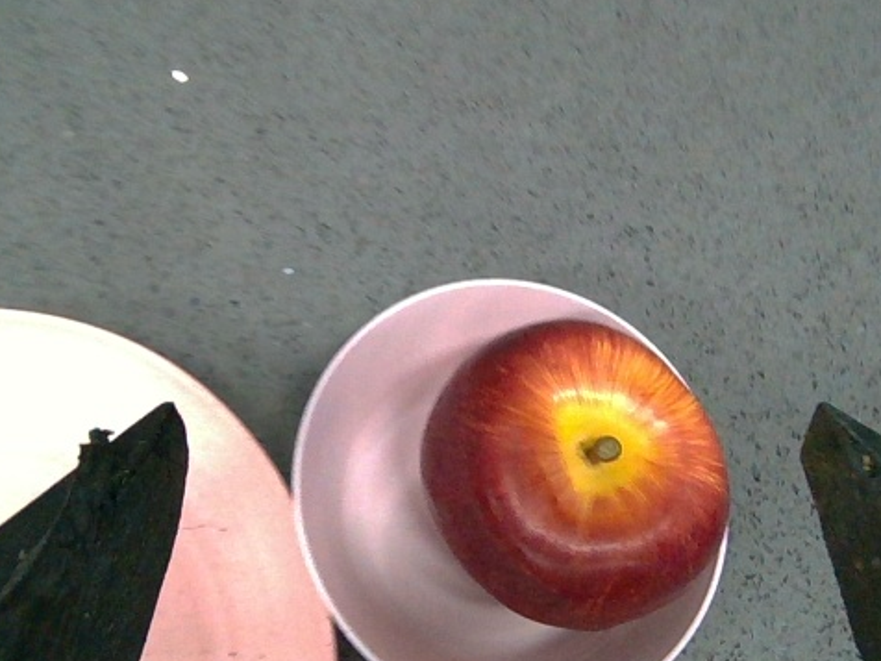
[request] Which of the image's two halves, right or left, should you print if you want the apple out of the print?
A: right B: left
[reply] B
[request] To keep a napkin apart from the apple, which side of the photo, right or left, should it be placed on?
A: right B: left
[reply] B
